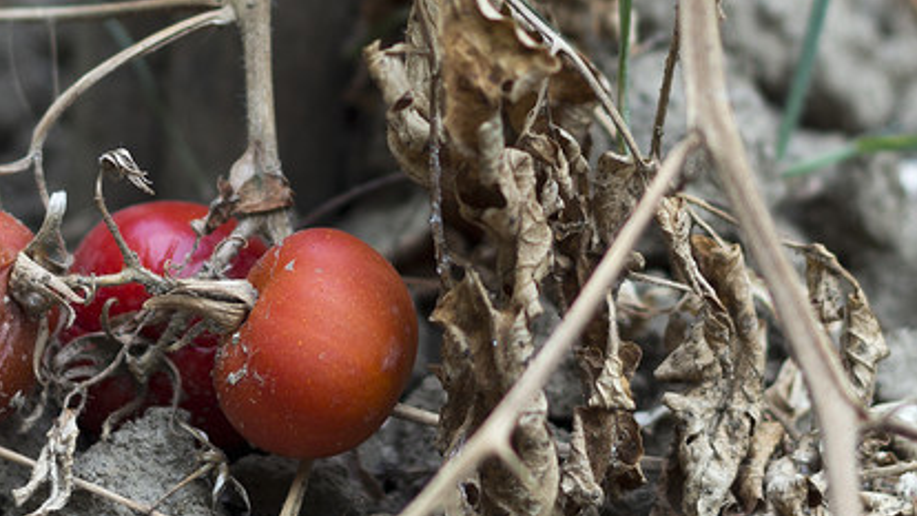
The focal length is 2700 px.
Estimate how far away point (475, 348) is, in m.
0.532
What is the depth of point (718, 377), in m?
0.547
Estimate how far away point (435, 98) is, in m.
0.533
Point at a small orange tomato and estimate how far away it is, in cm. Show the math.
Location: (317, 346)
Edge pixels: (277, 455), (357, 238)
Apparent size = sqrt((357 - 277)^2 + (455 - 238)^2) = 231 px
Physical size ≈ 4.5 cm
Depth = focal length * physical size / apparent size = 2700 * 4.5 / 231 = 52.6 cm
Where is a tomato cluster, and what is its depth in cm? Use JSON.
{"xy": [218, 375], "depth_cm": 54.1}
